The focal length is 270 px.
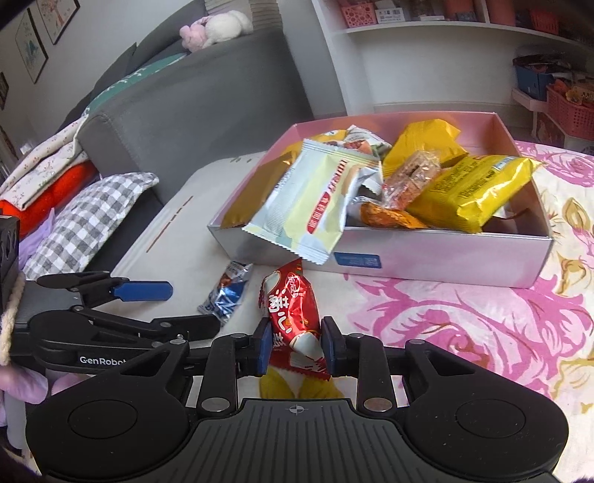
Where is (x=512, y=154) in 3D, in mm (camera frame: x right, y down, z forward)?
(186, -88, 173)

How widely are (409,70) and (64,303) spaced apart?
48.33 inches

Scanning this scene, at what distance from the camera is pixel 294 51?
0.90 m

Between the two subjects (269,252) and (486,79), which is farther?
(486,79)

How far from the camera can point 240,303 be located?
21.8 centimetres

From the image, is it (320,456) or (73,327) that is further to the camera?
(73,327)

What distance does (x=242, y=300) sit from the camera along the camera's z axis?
22.1 centimetres

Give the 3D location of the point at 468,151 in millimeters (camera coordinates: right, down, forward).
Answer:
(195, -120, 255)

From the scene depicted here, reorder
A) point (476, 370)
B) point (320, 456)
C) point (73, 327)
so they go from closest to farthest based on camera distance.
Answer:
point (320, 456) → point (476, 370) → point (73, 327)

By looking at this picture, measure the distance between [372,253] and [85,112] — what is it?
83.8 cm

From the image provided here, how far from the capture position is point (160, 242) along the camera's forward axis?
1.085 ft

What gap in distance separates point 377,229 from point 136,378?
14.1 cm

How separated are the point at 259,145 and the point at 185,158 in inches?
11.33

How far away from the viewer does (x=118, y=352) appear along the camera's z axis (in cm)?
12.4

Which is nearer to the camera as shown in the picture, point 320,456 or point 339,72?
point 320,456

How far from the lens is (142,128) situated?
437 mm

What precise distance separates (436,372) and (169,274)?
0.912 feet

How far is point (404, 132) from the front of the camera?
213 millimetres

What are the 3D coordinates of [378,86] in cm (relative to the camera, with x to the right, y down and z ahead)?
(33.7, -71.0, 96.9)

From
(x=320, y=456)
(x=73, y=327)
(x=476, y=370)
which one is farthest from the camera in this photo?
(x=73, y=327)

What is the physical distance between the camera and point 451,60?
0.75 metres

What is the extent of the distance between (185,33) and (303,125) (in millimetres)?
684

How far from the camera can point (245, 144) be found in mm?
721
